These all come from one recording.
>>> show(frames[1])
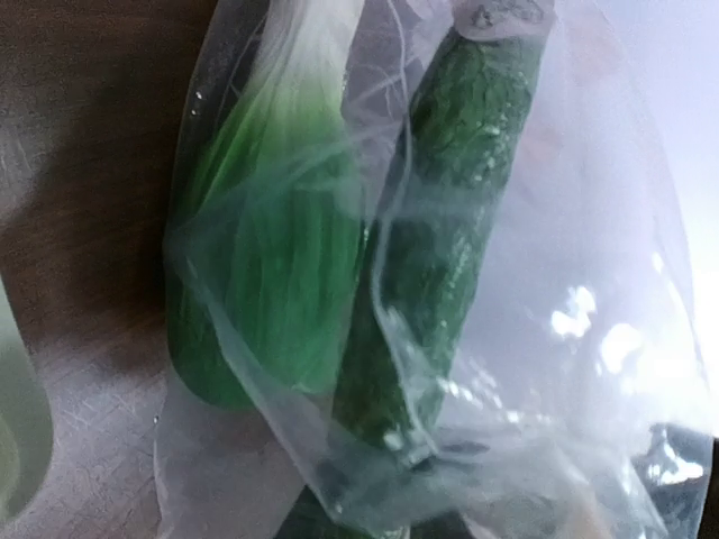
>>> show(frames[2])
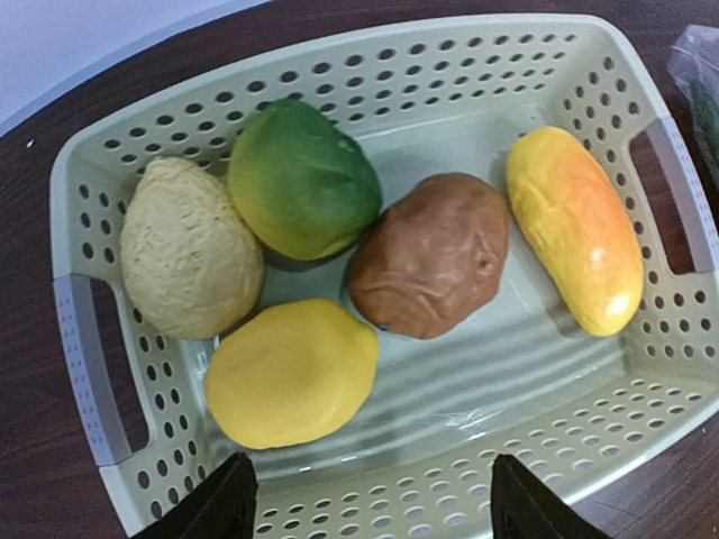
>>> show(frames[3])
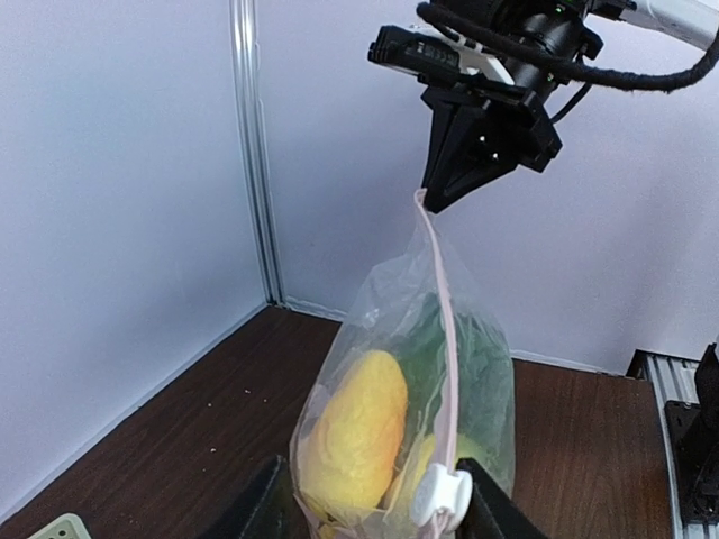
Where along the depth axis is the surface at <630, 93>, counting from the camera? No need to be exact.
15 in
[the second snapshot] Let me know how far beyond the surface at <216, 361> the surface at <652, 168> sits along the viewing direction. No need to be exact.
3 in
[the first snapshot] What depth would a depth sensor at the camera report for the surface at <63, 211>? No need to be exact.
4 in
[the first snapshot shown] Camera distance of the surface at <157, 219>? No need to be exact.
6 in
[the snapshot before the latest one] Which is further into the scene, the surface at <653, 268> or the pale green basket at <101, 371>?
The surface at <653, 268>
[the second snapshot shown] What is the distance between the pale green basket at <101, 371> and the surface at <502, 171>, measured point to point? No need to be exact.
9 in
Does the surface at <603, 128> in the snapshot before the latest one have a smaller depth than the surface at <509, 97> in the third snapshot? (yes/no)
Yes
